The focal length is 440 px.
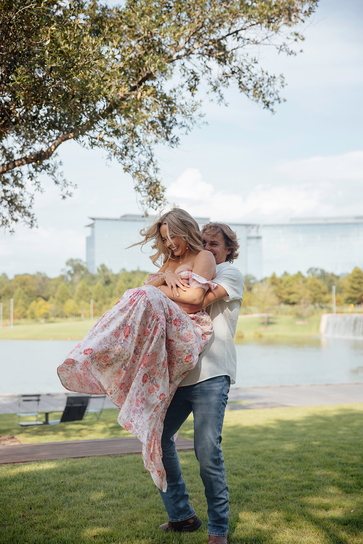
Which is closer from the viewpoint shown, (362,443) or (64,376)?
(64,376)

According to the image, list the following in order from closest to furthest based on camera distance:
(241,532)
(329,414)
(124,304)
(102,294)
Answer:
(124,304), (241,532), (329,414), (102,294)

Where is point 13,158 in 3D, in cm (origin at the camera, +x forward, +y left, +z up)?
(623, 235, 159)

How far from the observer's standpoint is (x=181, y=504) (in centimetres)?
268

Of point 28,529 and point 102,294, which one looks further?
point 102,294

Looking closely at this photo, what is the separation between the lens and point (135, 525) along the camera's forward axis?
2.77 meters

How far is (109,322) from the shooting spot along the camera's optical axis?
2.25m

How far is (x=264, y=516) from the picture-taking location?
2.95m

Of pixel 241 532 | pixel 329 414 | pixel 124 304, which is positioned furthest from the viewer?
pixel 329 414

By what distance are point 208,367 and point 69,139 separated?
3.83 metres

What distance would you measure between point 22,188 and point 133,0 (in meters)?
3.08

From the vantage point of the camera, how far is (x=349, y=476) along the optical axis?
3.86 m

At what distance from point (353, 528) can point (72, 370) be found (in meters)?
1.99

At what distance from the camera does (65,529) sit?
2.66 meters

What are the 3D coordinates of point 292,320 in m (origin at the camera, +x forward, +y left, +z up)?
(57.97, -14.40, -6.36)

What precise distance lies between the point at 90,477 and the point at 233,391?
32.9 ft

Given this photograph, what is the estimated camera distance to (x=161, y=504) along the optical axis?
10.4ft

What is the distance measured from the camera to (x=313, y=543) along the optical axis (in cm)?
253

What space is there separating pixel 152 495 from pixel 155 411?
143 centimetres

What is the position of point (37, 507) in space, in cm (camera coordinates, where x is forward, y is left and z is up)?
(302, 98, -160)

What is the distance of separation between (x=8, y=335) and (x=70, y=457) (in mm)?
56576

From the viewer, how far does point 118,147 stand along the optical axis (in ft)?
18.1
